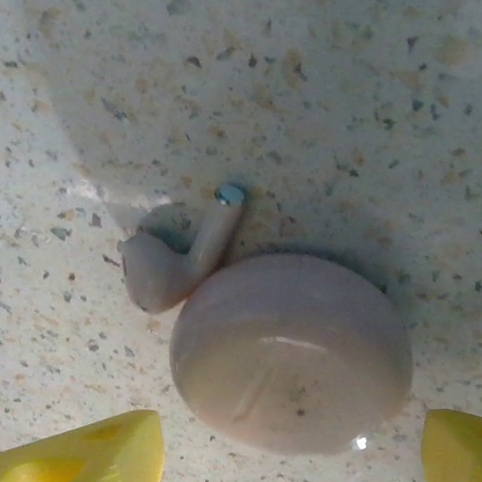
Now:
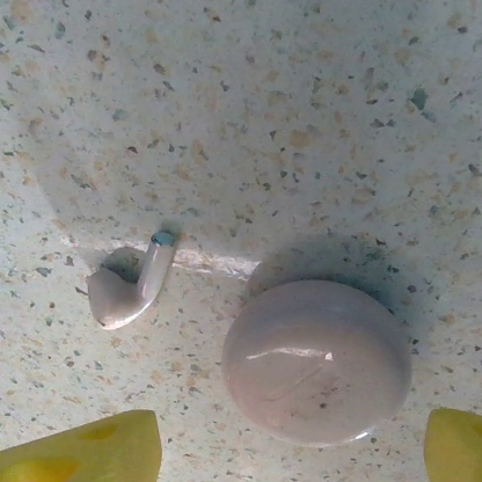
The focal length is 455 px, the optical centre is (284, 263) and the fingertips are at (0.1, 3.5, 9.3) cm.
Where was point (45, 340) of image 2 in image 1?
[63, 318]
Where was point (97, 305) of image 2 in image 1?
[134, 279]
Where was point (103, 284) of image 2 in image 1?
[142, 253]
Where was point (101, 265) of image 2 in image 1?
[139, 228]
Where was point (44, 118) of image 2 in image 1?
[63, 9]
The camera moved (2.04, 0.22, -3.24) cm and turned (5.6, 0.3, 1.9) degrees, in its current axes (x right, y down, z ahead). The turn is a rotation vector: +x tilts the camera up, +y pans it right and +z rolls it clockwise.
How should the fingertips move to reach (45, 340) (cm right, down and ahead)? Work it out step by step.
Match in image 1: (63, 318)
Lens distortion: small
Corrected for the turn = (63, 318) rotated by (-5.6, -0.3, -1.9) degrees = (59, 372)
Shift in y = 372 − 340 = 32 px
Pixels from centre = 372 − 263 = 109 px
Depth = (focal length × move down − pixels from centre × move ahead) ÷ shift = (455 × 0.22 − 109 × (-3.24)) ÷ 32 = (100.1 − (-353.16)) ÷ 32 = 453.26 ÷ 32 = 14.2 cm
Right of the camera = (x − centre x) × depth ÷ focal length = (45 − 284) × 14.2 ÷ 455 = -7.5 cm
Down from the camera = (y − centre y) × depth ÷ focal length = (340 − 263) × 14.2 ÷ 455 = 2.4 cm
Offset = (right, down, depth) − fingertips = (-7.5, 2.4, 14.2) − (0.1, 3.5, 9.3) = (-7.6, -1.1, 4.9) cm
Between the fingers? no
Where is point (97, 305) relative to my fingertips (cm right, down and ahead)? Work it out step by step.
Match in image 1: (134, 279)
Lens distortion: small
Corrected for the turn = (134, 279) rotated by (-5.6, -0.3, -1.9) degrees = (131, 329)
Shift in x = 131 − 97 = 34 px
Pixels from centre = 131 − 284 = -153 px
Depth = (focal length × move right − pixels from centre × move ahead) ÷ shift = (455 × 2.04 − (-153) × (-3.24)) ÷ 34 = (928.2 − 495.72) ÷ 34 = 432.48 ÷ 34 = 12.7 cm
Right of the camera = (x − centre x) × depth ÷ focal length = (97 − 284) × 12.7 ÷ 455 = -5.2 cm
Down from the camera = (y − centre y) × depth ÷ focal length = (305 − 263) × 12.7 ÷ 455 = 1.2 cm
Offset = (right, down, depth) − fingertips = (-5.2, 1.2, 12.7) − (0.1, 3.5, 9.3) = (-5.3, -2.3, 3.4) cm
Between the fingers? no
